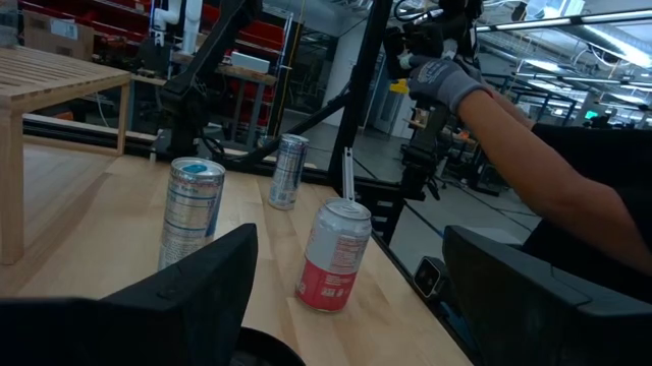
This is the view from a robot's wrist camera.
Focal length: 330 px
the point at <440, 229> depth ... 325.5 cm
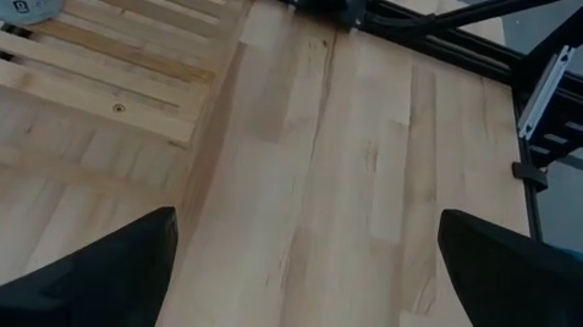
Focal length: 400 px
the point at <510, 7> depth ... 58.2 cm
